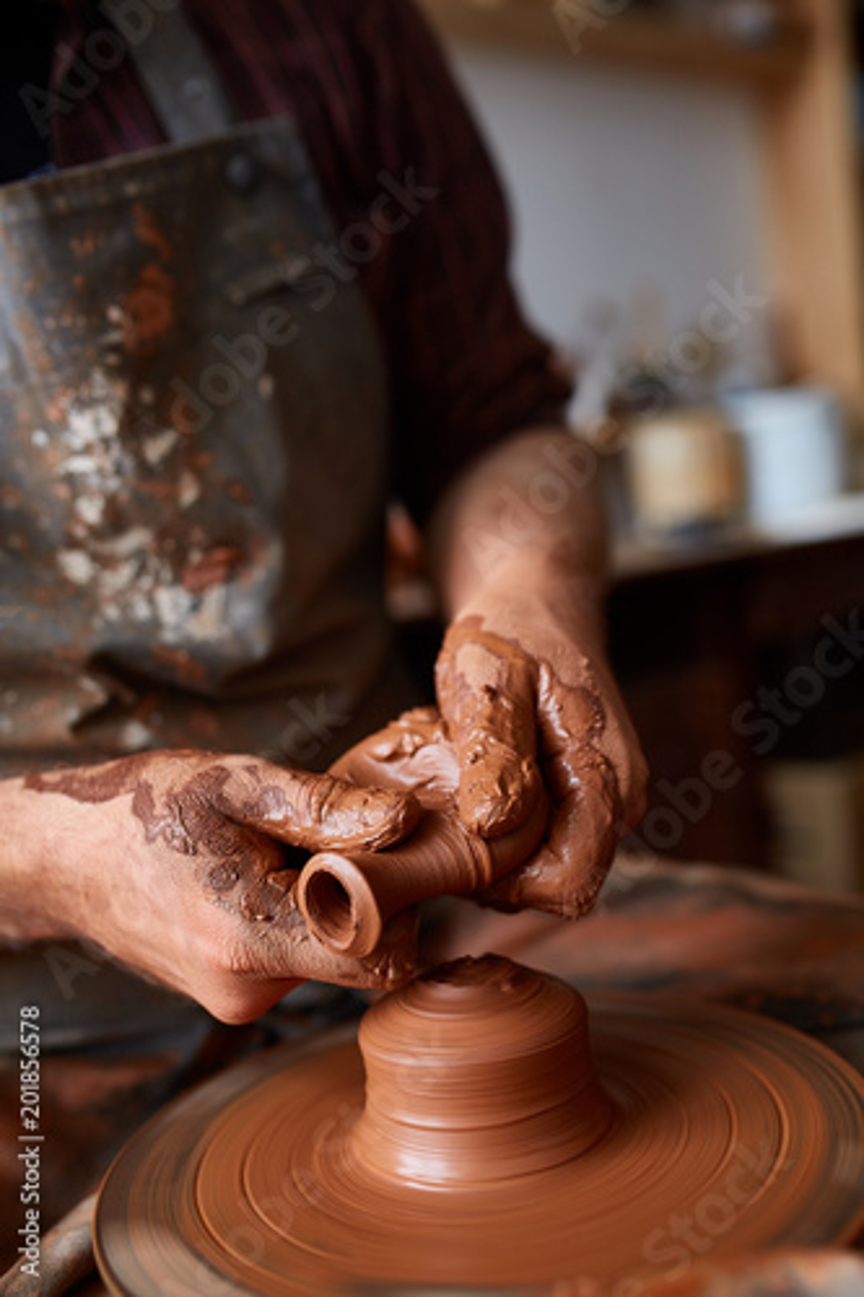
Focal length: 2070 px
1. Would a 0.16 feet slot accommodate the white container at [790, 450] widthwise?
no
